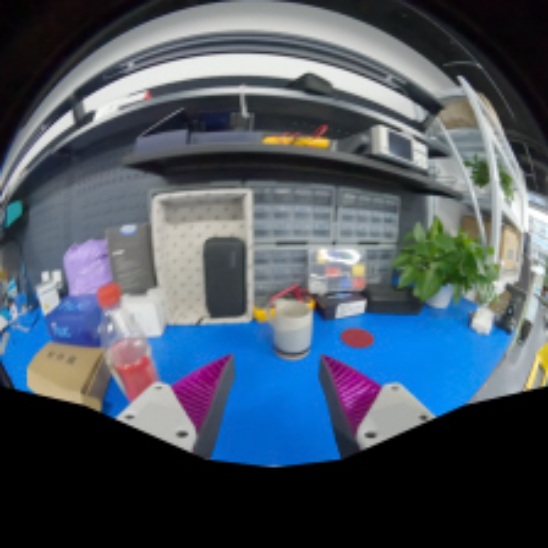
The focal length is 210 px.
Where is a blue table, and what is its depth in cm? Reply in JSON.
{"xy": [270, 422], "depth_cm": 27.1}
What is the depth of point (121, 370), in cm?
17.0
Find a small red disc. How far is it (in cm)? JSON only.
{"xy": [358, 336], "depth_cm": 50.1}
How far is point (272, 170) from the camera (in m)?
0.707
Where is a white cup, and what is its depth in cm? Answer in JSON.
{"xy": [294, 329], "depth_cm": 40.4}
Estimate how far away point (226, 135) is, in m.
0.475
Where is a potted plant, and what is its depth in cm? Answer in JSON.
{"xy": [448, 262], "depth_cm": 50.3}
